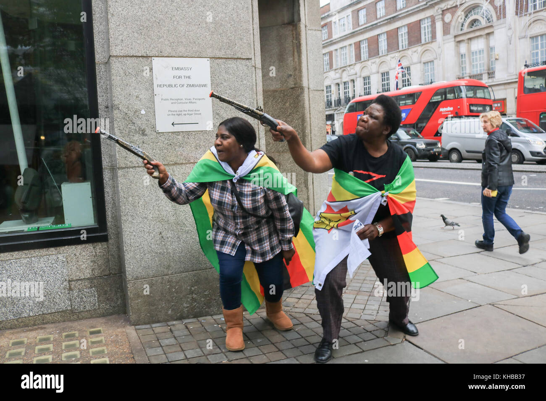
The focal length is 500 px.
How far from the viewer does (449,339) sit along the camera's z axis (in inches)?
151

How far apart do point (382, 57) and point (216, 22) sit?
48681mm

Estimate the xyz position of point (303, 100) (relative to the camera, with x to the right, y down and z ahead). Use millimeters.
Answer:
(380, -1255, 6281)

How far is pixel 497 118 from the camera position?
21.3 ft

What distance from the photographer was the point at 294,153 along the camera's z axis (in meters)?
3.34

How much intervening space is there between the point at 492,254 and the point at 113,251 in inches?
184

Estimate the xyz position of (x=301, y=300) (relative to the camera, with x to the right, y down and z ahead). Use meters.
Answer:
(0.28, 0.98, 4.91)

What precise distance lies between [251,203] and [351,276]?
0.90m

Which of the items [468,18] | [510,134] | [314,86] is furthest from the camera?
[468,18]

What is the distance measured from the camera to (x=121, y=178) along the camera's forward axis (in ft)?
13.9

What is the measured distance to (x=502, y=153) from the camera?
6488mm

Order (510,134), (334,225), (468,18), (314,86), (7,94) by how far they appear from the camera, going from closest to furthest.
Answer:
(334,225)
(7,94)
(314,86)
(510,134)
(468,18)

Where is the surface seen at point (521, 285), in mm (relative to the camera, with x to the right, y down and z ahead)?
(2521, 867, 5109)

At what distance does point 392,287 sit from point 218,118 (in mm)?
2111

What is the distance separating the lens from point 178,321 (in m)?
4.45

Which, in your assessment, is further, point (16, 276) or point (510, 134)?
point (510, 134)

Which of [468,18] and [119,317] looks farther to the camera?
[468,18]

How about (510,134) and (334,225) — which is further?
(510,134)

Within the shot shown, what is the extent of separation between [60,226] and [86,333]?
1.04m

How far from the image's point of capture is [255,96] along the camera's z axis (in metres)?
4.73

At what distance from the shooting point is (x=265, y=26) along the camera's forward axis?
20.7 ft

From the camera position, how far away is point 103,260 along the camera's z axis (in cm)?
456

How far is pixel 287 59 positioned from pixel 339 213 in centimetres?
318
